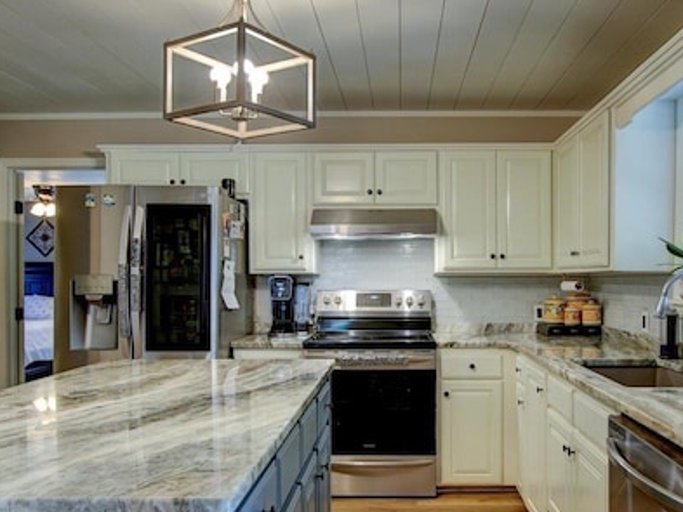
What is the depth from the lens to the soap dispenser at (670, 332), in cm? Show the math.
Opposite edges: (669, 311), (669, 360)
Real size across the view ≈ 21.6 cm
Size in the image = 360 - 311 = 49 px
Focal length ≈ 580 px
Distance from the camera = focal length · real size / size in the image = 580 · 21.6 / 49 = 255.7 cm
